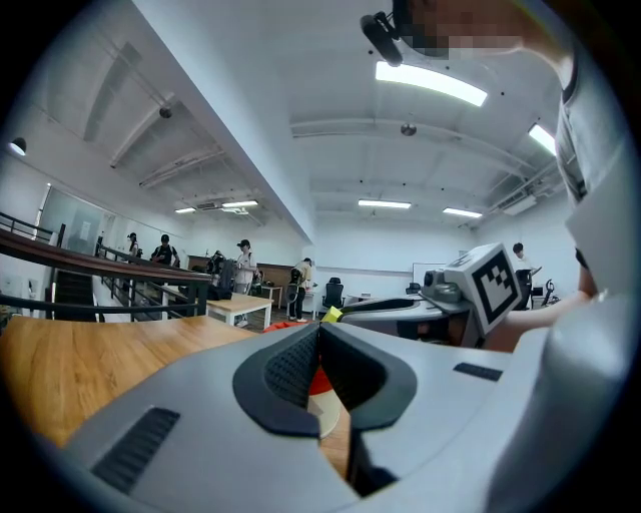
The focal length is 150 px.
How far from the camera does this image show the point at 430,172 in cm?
266.5

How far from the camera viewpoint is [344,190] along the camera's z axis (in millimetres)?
3725

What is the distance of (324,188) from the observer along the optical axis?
146.38 inches

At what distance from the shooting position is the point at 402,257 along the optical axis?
4299mm

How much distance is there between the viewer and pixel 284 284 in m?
4.476

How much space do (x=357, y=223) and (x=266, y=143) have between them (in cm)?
367.2

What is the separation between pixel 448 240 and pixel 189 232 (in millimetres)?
9587

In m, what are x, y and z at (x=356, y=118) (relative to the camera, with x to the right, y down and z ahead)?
(0.594, -2.047, 1.845)

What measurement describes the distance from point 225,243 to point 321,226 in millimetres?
3338

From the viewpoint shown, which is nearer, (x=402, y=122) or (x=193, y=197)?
(x=402, y=122)

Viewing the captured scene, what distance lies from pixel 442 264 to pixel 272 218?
19.177 feet

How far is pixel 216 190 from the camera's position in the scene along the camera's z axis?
3.870 meters

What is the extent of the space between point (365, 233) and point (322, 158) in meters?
2.618

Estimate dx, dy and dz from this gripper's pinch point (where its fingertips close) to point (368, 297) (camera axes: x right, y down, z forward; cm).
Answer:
(135.7, 118.6, 375.9)

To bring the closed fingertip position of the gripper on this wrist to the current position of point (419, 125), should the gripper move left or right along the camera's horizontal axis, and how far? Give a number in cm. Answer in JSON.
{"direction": "right", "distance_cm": 161.6}

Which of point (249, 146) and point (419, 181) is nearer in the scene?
point (249, 146)

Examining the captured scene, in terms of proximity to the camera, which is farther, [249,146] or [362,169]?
[362,169]

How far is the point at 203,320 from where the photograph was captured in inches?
27.59

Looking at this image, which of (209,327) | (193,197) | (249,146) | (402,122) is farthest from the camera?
(193,197)

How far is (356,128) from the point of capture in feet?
6.675

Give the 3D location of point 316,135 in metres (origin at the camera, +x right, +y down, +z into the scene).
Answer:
(-0.009, -1.931, 2.159)

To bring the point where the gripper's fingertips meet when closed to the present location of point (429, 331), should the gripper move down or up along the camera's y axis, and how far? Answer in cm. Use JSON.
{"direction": "down", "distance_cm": 2.2}

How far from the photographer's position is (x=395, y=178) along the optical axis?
309.5cm

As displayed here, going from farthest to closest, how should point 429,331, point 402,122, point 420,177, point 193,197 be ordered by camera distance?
point 193,197
point 420,177
point 402,122
point 429,331

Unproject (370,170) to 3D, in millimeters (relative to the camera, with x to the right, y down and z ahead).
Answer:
(1143, -1756, 2963)

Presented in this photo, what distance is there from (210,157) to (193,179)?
1.460 meters

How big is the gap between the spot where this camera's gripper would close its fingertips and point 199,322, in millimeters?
914
